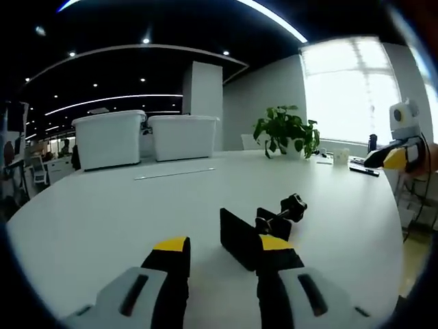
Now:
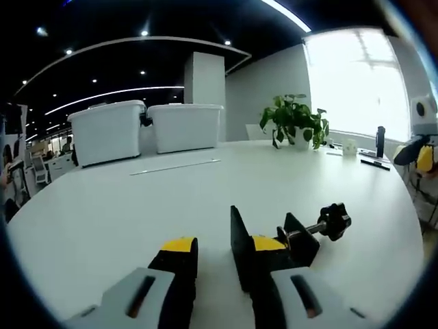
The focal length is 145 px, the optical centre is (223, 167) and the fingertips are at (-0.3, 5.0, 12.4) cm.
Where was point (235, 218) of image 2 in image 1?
[224, 218]
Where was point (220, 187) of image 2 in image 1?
[213, 192]
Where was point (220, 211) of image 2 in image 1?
[212, 212]
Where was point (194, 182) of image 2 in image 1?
[190, 188]
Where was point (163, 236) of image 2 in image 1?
[158, 236]
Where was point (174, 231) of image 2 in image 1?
[168, 232]
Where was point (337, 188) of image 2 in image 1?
[324, 194]
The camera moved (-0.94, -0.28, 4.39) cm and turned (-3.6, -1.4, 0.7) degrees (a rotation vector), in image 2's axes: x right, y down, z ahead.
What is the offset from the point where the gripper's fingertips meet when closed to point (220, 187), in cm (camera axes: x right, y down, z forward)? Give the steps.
In image 1: (213, 192)
Lens distortion: small
With the camera's turn undone = (213, 192) rotated by (3.6, 1.4, -0.7) degrees = (217, 183)
Shift in y = 183 - 187 = -4 px, too small to triangulate
Depth ≈ 27.8 cm
Right of the camera = (x - centre x) × depth / focal length = (220 - 223) × 27.8 / 145 = -0.6 cm
Down from the camera = (y - centre y) × depth / focal length = (187 - 167) × 27.8 / 145 = 3.8 cm
Offset = (right, down, depth) - fingertips = (-0.6, 3.8, 27.8) - (-0.3, 5.0, 12.4) = (-0.3, -1.2, 15.4) cm
Between the fingers? no
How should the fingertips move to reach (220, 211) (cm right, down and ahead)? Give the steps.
In image 1: (212, 212)
Lens distortion: small
With the camera's turn undone = (212, 212) rotated by (3.6, 1.4, -0.7) degrees = (216, 202)
Shift in y = 202 - 211 = -9 px, too small to triangulate
Depth ≈ 19.5 cm
Right of the camera ≈ -0.4 cm
Down from the camera ≈ 6.1 cm
Offset = (right, down, depth) - fingertips = (-0.4, 6.1, 19.5) - (-0.3, 5.0, 12.4) = (-0.1, 1.1, 7.1) cm
Between the fingers? no
